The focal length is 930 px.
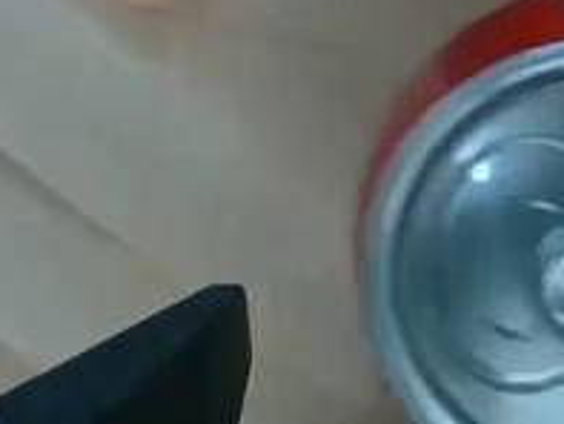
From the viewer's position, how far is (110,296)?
10.41 inches

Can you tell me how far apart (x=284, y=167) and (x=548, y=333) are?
147 millimetres

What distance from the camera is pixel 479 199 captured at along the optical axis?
9.7 centimetres

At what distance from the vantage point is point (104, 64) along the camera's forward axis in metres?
0.25

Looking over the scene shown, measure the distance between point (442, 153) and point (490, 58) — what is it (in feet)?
0.04

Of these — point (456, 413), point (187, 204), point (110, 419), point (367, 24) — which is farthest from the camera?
point (187, 204)

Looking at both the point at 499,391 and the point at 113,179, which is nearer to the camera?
the point at 499,391

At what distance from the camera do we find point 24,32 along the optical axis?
25.5 centimetres

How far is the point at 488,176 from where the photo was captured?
0.10 m

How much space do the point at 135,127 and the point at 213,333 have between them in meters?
0.16

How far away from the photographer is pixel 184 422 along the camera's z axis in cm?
9.4

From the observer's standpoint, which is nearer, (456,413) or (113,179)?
(456,413)

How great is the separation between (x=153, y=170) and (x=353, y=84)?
5.8cm

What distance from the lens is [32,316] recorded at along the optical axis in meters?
0.27

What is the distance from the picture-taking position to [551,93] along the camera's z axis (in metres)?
0.09

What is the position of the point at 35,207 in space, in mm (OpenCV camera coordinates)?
(-63, -1, 266)

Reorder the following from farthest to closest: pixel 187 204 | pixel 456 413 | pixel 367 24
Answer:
1. pixel 187 204
2. pixel 367 24
3. pixel 456 413

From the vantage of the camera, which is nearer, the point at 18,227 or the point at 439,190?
the point at 439,190

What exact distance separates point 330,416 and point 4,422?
0.18 m

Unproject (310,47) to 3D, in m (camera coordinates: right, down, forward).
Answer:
(0.008, -0.040, 0.230)

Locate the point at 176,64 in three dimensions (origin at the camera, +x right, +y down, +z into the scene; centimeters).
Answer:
(-2.5, -3.7, 24.3)

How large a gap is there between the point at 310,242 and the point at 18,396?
15.9 centimetres

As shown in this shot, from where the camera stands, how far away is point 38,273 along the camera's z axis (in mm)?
270
